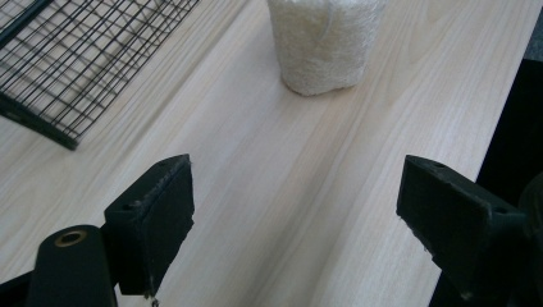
Is point [158, 178] less than 10 cm from the camera?
(1) Yes
(2) No

(1)

camera to point [469, 169] distance pls
(1) 25.4 cm
(2) 36.6 cm
(3) 17.7 cm

(3)

Kindly provide the distance between point [241, 289] and point [468, 18].
(1) 77.5 cm
(2) 44.7 cm
(3) 25.8 cm

(3)

In this picture, how far from the camera is point [21, 111]?
(1) 16.2 cm
(2) 6.5 cm
(3) 10.3 cm
(4) 4.1 cm

(1)

